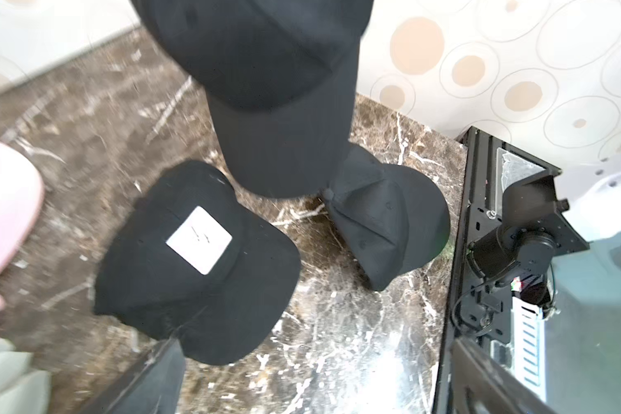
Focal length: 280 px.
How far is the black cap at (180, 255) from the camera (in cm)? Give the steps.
True size ≈ 18.4 cm
Edge pixels: (126, 222), (279, 317)
Size in the image = √((279 - 126)² + (317 - 222)²) = 180 px
Depth = focal length × true size / size in the image = 280 × 18.4 / 180 = 28.6 cm
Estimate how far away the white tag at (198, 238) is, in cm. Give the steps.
True size ≈ 5.0 cm
Edge pixels: (182, 224), (220, 257)
Size in the image = √((220 - 182)² + (257 - 224)²) = 50 px
Depth = focal length × true size / size in the image = 280 × 5.0 / 50 = 28.0 cm
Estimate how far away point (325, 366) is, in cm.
30.4
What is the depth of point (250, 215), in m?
0.374
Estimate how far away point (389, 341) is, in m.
0.331
